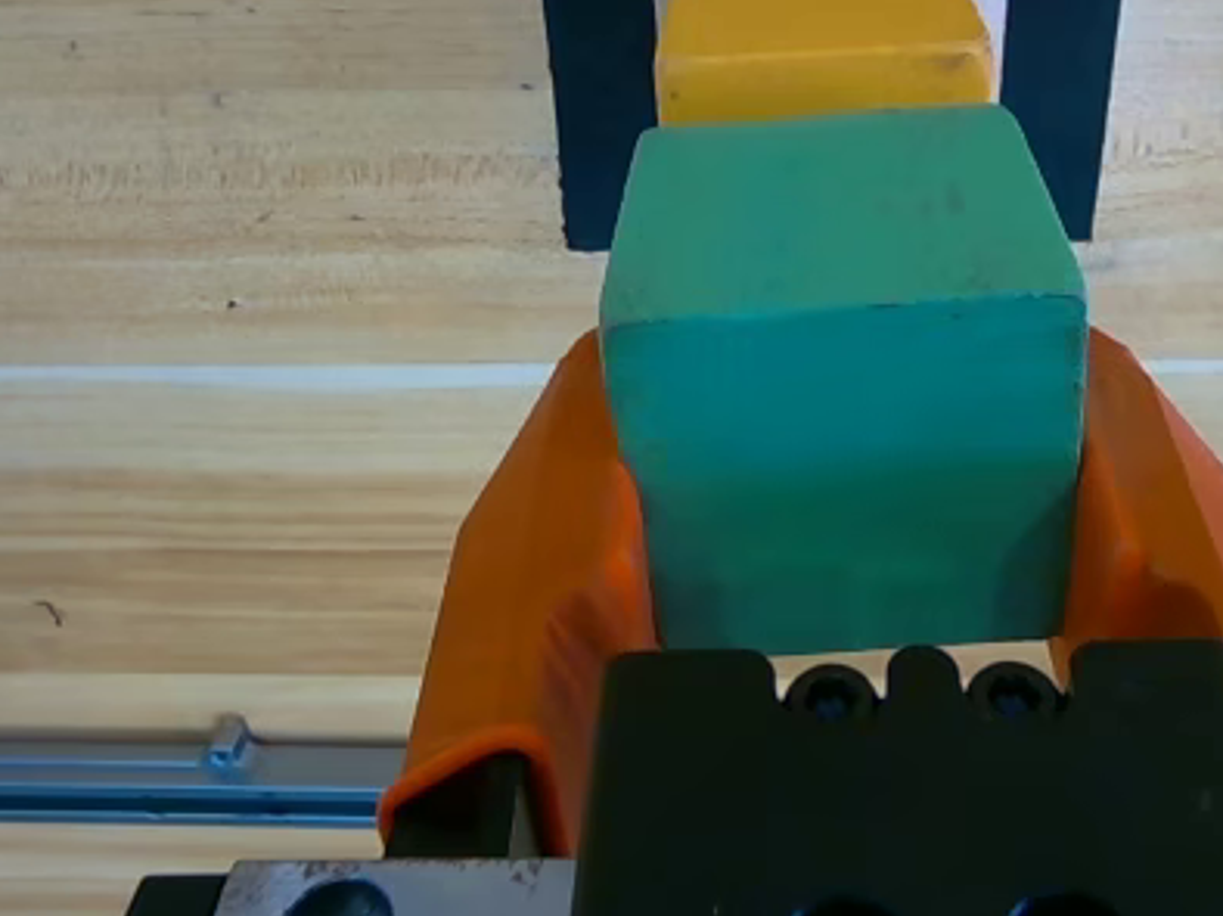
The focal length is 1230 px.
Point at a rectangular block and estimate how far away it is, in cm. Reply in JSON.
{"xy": [845, 296], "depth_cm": 10.6}
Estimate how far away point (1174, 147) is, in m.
0.23
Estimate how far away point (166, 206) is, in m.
0.24
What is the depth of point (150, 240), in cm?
24.3
